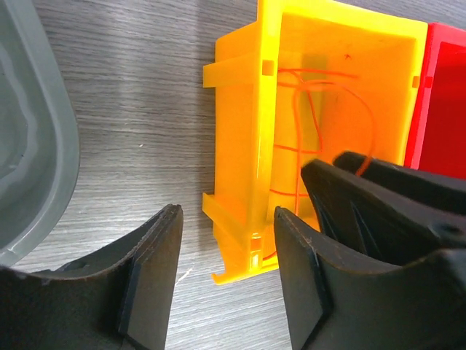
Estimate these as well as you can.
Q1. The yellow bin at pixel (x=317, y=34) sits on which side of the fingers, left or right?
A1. Should be right.

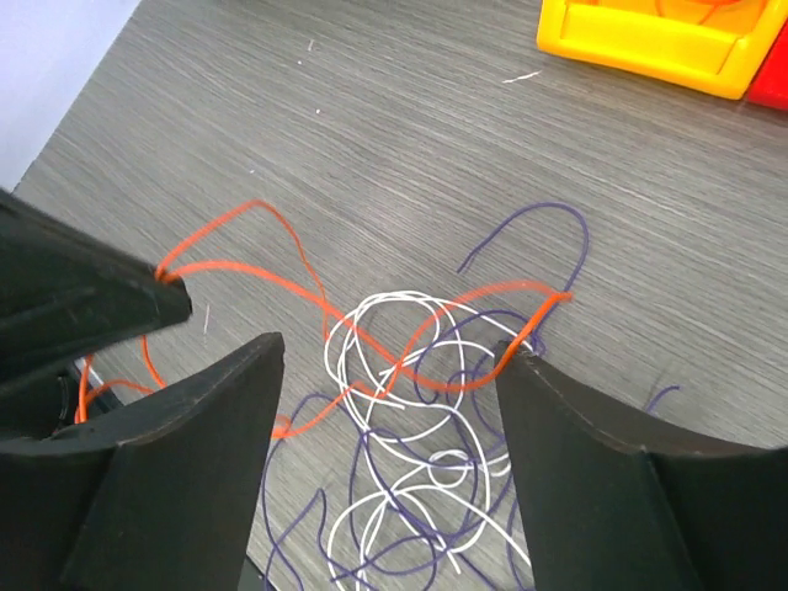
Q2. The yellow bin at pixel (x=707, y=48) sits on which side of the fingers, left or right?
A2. Should be right.

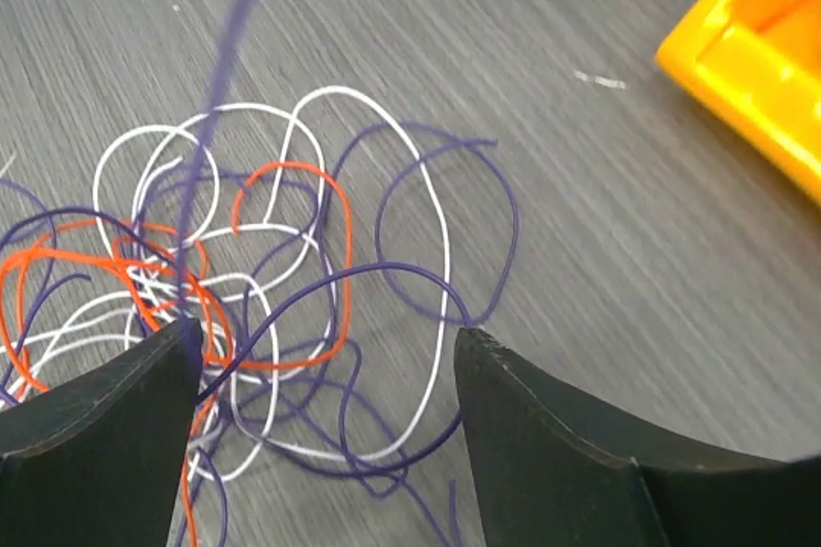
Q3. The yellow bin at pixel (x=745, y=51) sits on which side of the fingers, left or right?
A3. Should be right.

